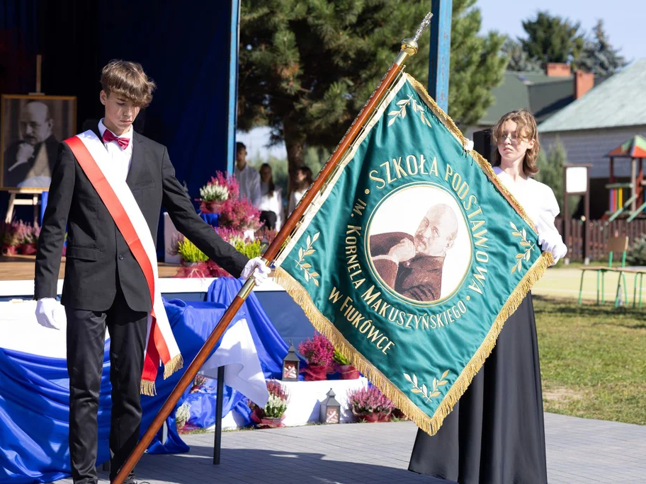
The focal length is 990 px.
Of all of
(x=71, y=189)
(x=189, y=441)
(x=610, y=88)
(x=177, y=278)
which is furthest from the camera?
(x=610, y=88)

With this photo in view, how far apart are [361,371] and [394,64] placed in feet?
4.60

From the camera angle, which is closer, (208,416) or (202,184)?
(208,416)

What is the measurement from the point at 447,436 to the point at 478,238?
0.98 meters

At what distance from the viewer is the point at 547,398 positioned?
27.5 ft

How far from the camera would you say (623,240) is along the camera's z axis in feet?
53.7

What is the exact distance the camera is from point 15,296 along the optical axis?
6657 mm

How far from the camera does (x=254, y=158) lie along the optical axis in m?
45.9

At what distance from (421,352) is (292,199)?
33.9 ft

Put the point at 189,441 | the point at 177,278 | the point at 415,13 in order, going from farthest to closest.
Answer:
1. the point at 415,13
2. the point at 177,278
3. the point at 189,441

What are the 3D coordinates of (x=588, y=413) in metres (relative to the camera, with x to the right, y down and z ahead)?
(2.08, 1.34, 7.73)

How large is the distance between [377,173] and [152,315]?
122 cm

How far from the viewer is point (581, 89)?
53.1m

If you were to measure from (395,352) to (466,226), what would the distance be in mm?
696

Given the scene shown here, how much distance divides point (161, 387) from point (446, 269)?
1.79 meters

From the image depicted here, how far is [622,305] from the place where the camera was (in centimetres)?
1631

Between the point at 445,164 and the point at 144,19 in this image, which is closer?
the point at 445,164

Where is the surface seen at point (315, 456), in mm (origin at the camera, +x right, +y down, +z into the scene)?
(-44, 1266, 5808)

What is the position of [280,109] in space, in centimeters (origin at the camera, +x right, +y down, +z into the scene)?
(-80, -251, 1867)

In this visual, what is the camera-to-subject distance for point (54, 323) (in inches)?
158

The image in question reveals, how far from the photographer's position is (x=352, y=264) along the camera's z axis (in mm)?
4504

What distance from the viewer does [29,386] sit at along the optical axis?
492cm

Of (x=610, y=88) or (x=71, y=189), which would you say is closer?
(x=71, y=189)
